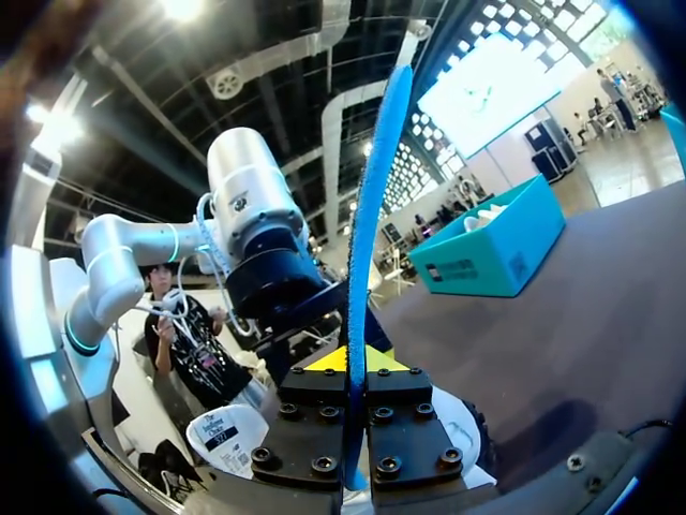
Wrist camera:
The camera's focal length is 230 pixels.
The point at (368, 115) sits 5.5m from the camera.
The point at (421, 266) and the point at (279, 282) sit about 0.5m from each other.
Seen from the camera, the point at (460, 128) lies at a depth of 1.4m.
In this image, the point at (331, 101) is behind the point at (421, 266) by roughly 3.7m.
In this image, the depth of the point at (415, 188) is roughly 7.0m.
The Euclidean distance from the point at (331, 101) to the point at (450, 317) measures 5.6m.
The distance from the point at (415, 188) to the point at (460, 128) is 5.9m.
